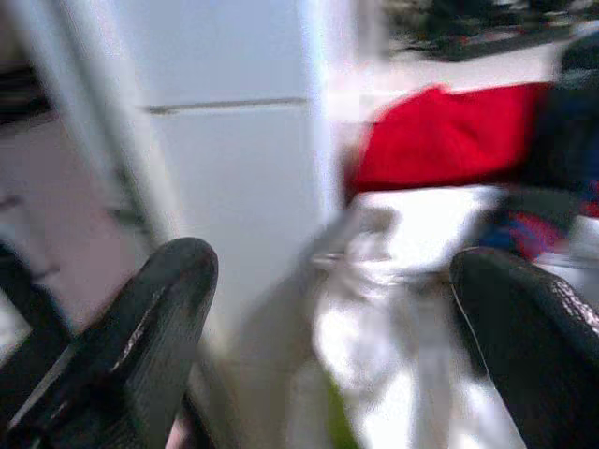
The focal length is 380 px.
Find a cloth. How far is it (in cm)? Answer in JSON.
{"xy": [442, 137], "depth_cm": 29.3}
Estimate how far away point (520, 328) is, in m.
0.07
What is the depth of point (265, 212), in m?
0.33
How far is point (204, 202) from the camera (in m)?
0.33
